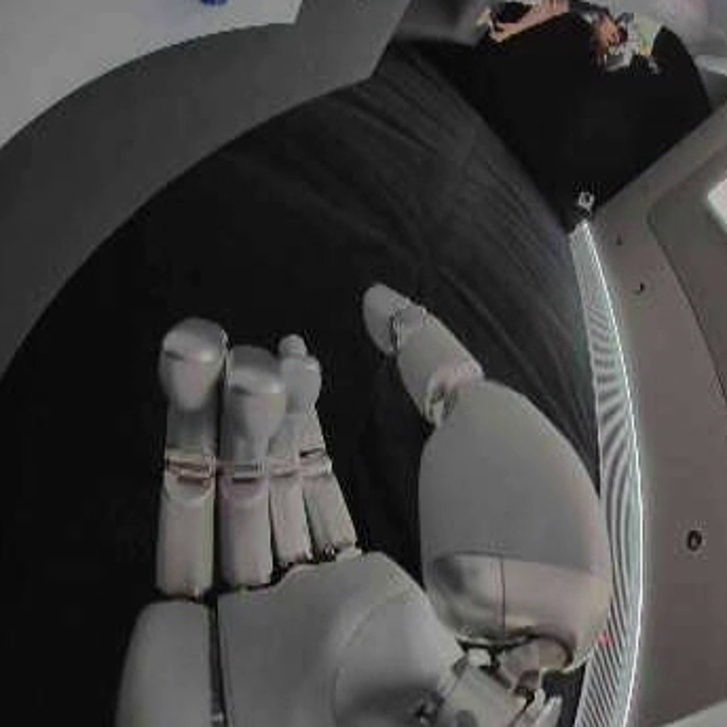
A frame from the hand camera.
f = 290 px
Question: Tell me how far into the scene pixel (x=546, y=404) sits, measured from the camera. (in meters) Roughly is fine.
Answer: 1.18 m

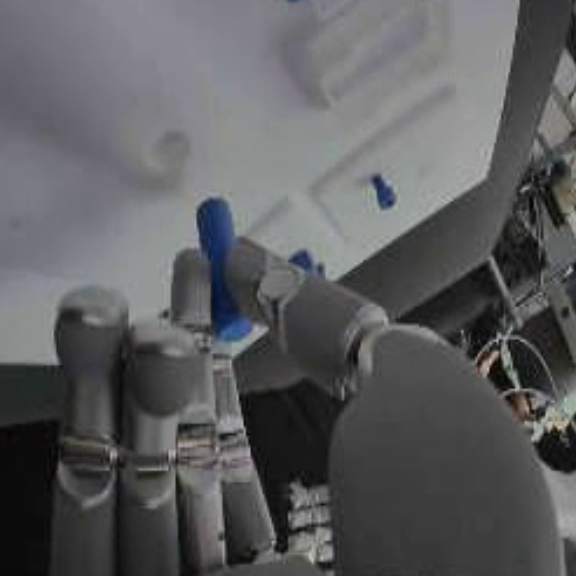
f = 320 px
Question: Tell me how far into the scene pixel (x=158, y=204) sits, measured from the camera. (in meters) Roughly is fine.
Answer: 0.16 m

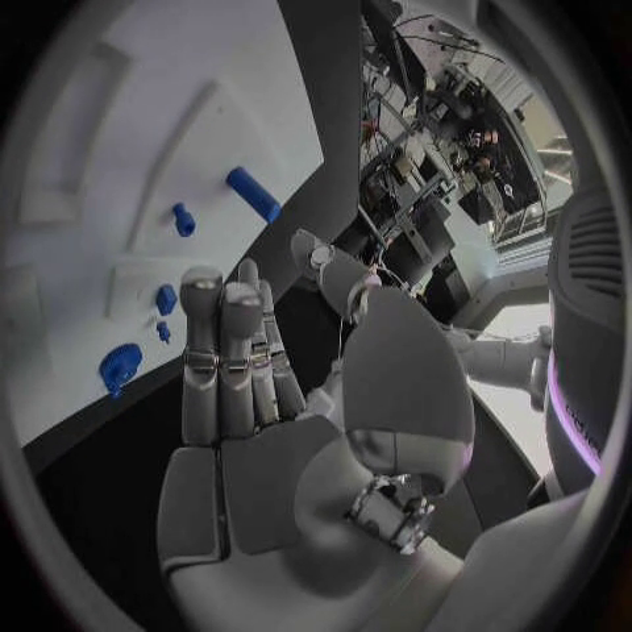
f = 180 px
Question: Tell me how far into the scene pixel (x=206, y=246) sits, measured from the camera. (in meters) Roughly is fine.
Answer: 0.17 m

